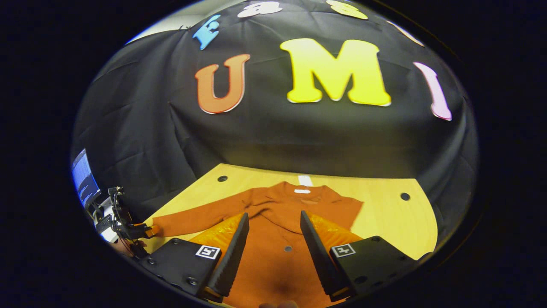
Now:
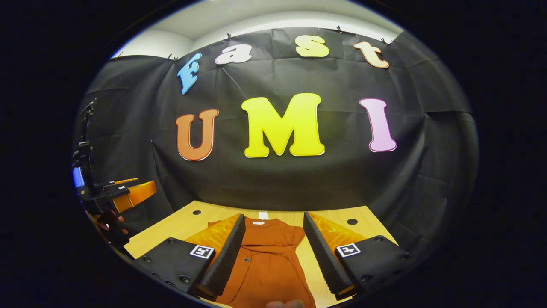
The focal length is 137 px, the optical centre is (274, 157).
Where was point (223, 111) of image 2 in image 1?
[255, 55]
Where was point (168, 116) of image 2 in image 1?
[186, 73]
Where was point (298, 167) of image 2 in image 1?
[358, 118]
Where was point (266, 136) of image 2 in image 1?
[317, 77]
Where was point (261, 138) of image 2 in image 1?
[310, 80]
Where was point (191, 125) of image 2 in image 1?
[215, 74]
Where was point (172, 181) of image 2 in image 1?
[194, 144]
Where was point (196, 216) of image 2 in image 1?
[222, 183]
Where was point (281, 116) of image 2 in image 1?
[334, 57]
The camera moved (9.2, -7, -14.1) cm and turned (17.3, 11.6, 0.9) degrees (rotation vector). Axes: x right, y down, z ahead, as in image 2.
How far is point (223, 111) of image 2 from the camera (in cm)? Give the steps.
Same point in image 1: (255, 55)
Lens distortion: too large to triangulate
Depth by eye ≈ 61.4 cm
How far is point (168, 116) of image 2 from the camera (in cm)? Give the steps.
Same point in image 1: (186, 73)
Lens distortion: too large to triangulate
Depth by eye ≈ 61.3 cm
